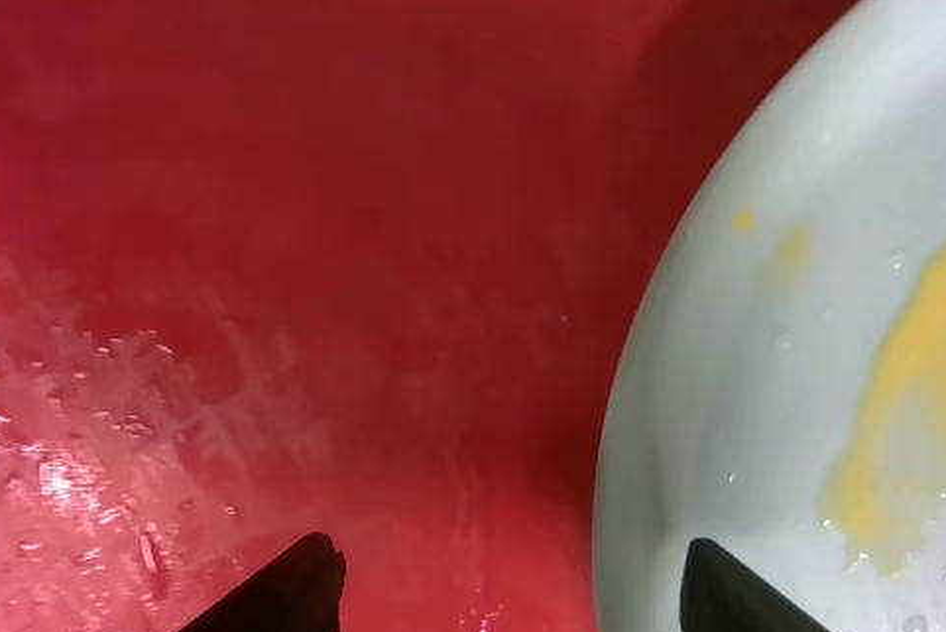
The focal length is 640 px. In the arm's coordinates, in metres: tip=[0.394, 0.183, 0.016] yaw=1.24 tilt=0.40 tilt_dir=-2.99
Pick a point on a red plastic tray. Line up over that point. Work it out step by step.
Red plastic tray: pixel (177, 217)
Where the gripper would land: (526, 520)
Error right in the image ≈ -0.068 m
Error up in the image ≈ 0.054 m
Image right, in the arm's axes = (cos(yaw), sin(yaw)) = (cos(1.24), sin(1.24)) = (0.325, 0.946)
Image up, in the arm's axes = (-sin(yaw), cos(yaw)) = (-0.946, 0.325)
Move = error right * image right + error up * image up = -0.068 * (0.325, 0.946) + 0.054 * (-0.946, 0.325) = (-0.073, -0.047) m
Target = tip + move = (0.394, 0.183) + (-0.073, -0.047) = (0.321, 0.136) m
Length of the move = sqrt((-0.073)^2 + (-0.047)^2) = 0.087 m
Already lined up (within 0.02 m)? 0.087 >= 0.02, so no
